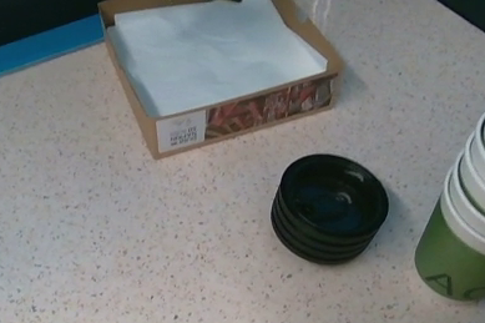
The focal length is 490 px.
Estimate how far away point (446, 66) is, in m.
0.57
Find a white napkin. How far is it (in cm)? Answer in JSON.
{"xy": [191, 56], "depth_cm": 56.5}
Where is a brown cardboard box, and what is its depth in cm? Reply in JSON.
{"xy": [191, 129], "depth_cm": 48.6}
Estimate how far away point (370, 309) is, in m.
0.41
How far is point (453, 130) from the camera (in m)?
0.51
